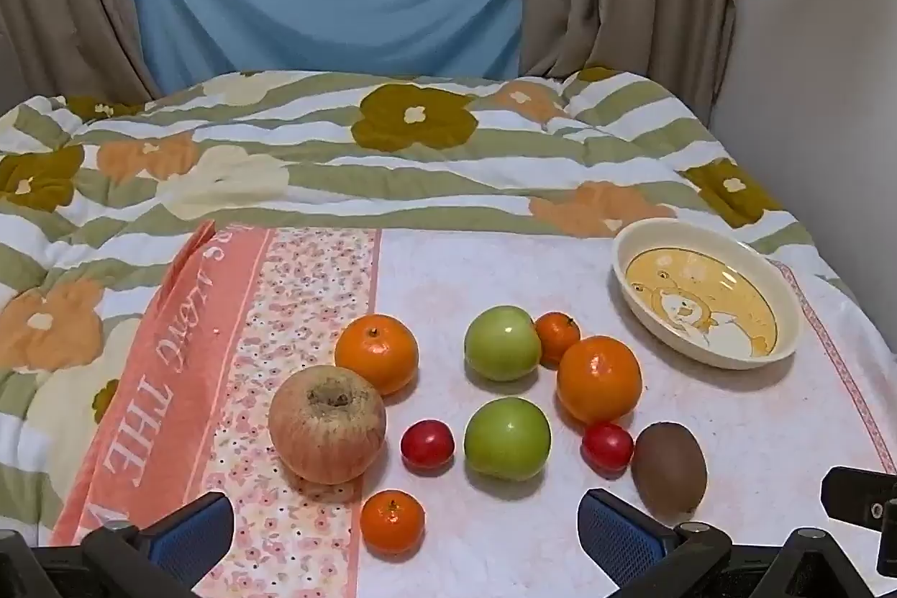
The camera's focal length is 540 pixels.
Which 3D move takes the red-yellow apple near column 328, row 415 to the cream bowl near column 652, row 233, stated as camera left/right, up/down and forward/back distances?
right: 29.0 cm; up: 16.4 cm; forward: 18.7 cm
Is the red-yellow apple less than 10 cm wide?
yes
